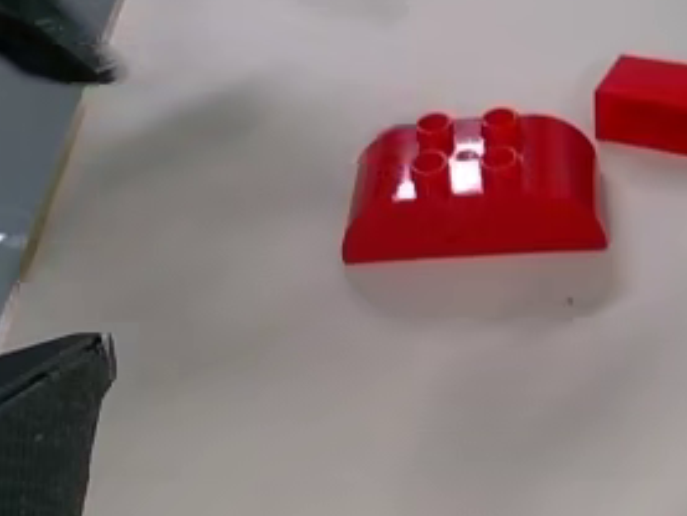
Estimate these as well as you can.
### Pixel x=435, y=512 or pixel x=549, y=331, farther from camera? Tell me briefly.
My answer is pixel x=549, y=331.

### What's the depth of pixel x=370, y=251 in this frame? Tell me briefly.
Its depth is about 240 mm.

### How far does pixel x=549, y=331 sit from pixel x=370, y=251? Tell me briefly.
My estimate is 50 mm.

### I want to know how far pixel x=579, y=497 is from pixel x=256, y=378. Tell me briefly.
My estimate is 77 mm.

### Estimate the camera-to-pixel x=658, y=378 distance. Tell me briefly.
Roughly 199 mm from the viewpoint.

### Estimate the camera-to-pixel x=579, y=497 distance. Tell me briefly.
Roughly 182 mm.

